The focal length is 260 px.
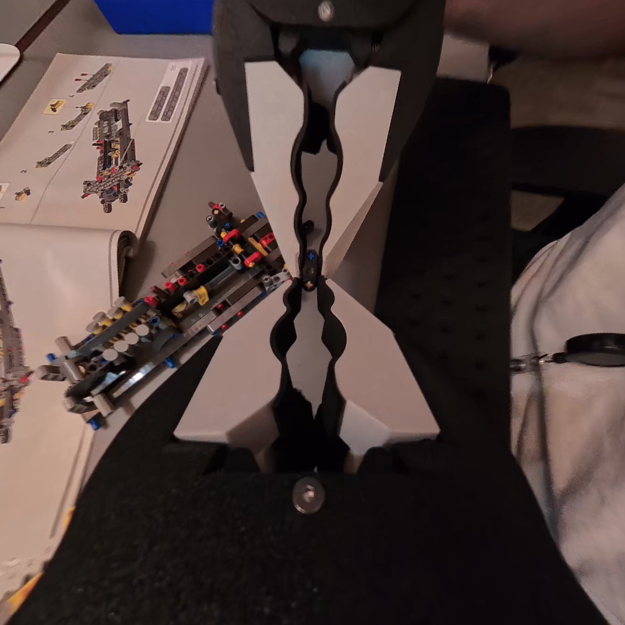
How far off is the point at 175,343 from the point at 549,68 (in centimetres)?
214.9

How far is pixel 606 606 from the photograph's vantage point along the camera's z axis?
136 mm

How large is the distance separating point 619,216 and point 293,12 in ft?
0.724

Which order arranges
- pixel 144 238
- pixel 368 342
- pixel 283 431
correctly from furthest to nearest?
1. pixel 144 238
2. pixel 368 342
3. pixel 283 431

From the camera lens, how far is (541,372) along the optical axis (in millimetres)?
187

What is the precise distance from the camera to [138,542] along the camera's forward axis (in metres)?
0.044

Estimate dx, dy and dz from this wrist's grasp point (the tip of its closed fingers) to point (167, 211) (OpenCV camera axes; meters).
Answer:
(-0.141, -0.084, 0.102)

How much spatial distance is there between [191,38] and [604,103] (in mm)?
1910

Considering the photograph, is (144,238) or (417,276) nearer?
(417,276)

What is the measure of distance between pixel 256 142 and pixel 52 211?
0.851 ft

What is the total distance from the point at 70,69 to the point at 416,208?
448 mm

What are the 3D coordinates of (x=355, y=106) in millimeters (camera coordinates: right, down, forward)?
(18, -88, 112)

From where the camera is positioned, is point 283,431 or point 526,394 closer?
point 283,431

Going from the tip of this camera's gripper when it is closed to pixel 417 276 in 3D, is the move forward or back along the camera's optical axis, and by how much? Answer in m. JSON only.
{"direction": "forward", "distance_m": 0.053}

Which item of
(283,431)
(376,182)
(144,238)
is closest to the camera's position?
(283,431)

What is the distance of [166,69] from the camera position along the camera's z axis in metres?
0.318

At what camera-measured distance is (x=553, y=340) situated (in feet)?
0.599

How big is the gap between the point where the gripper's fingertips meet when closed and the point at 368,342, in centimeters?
6.8

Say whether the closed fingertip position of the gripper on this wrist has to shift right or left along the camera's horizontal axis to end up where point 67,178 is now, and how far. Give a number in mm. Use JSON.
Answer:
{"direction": "left", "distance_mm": 247}

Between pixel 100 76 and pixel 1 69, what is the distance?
0.431ft

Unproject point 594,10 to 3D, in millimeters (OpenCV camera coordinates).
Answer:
(196, -209, 182)

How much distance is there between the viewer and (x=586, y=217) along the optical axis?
1.051 feet

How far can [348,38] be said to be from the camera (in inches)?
4.12

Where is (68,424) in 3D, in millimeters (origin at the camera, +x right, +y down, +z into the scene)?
(-178, 82, 191)

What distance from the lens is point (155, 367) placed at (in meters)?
0.199

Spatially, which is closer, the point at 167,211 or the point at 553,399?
the point at 553,399

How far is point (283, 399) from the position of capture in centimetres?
7.4
